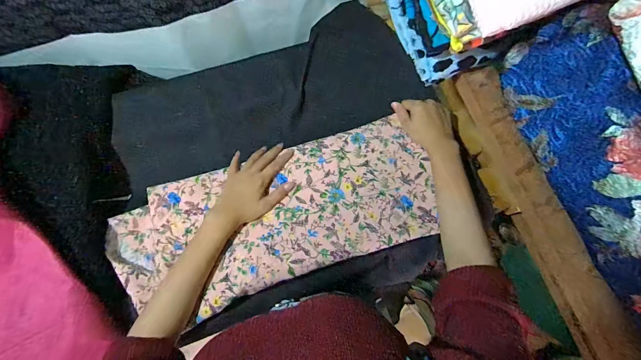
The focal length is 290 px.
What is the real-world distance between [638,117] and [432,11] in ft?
0.62

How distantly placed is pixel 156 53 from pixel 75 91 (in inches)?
8.24

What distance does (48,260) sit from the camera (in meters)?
0.41

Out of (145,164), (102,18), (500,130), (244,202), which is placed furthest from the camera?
(102,18)

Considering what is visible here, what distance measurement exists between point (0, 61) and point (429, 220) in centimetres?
92.7

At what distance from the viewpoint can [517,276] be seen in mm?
697

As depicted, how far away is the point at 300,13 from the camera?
29.47 inches

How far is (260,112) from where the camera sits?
1.895 feet

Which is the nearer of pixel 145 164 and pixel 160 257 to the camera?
pixel 160 257

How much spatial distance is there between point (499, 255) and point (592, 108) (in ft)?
2.03

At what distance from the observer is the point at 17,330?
383 millimetres

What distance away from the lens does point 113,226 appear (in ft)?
1.55

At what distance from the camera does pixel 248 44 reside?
77.8 cm

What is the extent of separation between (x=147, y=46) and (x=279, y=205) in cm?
54.7

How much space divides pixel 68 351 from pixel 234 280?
0.23 m

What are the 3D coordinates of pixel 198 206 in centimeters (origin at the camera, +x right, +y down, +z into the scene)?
(-20.4, 4.5, 48.8)

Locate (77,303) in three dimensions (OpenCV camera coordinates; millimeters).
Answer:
(-345, 176, 413)

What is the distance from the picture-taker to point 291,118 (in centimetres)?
57.4

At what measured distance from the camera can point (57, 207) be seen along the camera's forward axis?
1.428 feet

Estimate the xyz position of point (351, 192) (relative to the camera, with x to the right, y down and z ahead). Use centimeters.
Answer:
(5.0, 2.0, 47.2)

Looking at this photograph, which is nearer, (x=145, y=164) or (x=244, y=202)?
(x=244, y=202)

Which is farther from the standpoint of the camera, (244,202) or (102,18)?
(102,18)

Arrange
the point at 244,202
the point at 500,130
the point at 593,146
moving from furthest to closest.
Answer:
the point at 244,202
the point at 500,130
the point at 593,146
